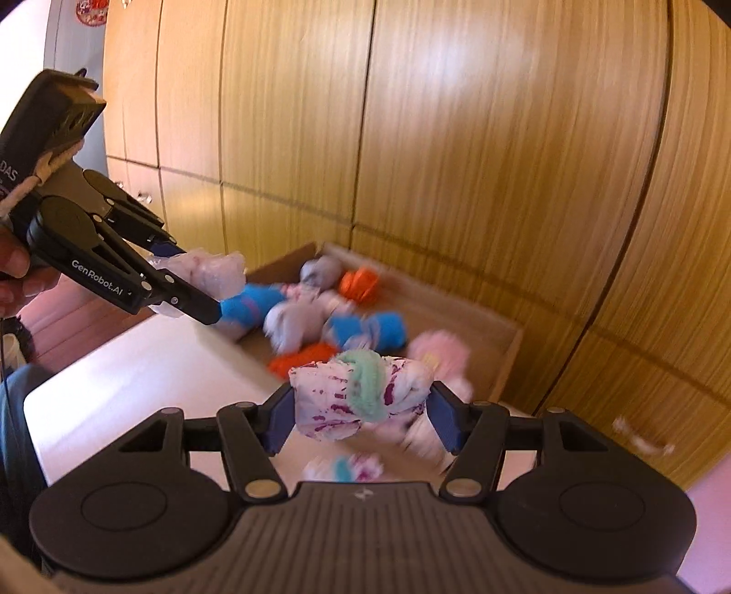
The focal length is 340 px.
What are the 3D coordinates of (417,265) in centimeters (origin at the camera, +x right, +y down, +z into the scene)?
(5.8, -5.6, 41.1)

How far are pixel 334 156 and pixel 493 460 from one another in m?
0.42

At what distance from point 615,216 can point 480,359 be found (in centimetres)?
21.2

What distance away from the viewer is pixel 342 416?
11.8cm

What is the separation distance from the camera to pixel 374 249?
0.44 m

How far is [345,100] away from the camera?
1.170ft

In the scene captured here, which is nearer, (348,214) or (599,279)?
(599,279)

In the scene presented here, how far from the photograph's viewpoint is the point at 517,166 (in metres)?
0.29

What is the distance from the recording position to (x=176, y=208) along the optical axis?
71.0 cm

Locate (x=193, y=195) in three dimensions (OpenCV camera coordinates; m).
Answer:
(-0.388, -0.254, 0.638)

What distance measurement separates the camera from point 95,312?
1.05 m

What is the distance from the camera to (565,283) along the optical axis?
0.31 meters

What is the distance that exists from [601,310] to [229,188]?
612 mm

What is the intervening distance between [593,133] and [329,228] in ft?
1.18

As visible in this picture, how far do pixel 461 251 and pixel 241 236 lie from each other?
1.389ft

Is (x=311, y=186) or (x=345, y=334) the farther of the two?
(x=311, y=186)

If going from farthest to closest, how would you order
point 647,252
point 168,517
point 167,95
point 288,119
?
point 167,95 → point 288,119 → point 647,252 → point 168,517

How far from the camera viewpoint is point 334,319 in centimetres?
32.2

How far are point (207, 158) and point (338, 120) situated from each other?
33.6cm

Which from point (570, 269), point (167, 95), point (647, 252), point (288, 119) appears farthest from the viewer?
point (167, 95)

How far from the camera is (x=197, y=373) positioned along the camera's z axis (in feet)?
0.97

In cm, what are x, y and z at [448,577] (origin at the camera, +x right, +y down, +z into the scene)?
(1.1, 3.8, 3.6)
